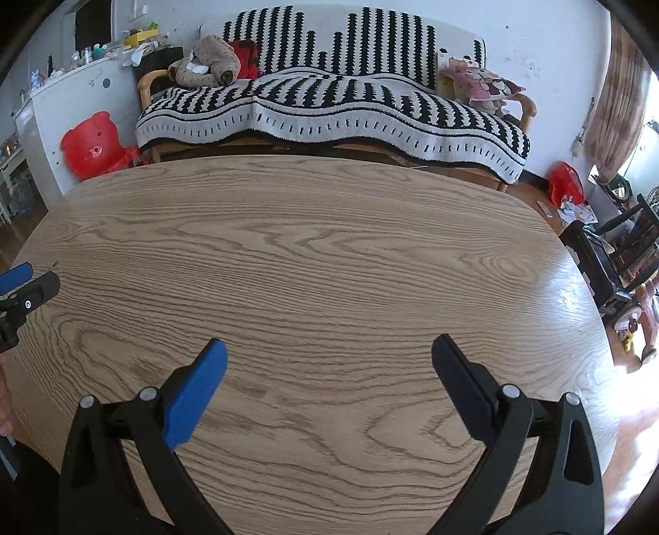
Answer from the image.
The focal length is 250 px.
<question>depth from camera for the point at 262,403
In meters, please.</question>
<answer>0.162</answer>
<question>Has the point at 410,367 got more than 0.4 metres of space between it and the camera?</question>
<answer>no</answer>
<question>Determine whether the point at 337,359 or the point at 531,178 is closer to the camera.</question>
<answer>point at 337,359</answer>
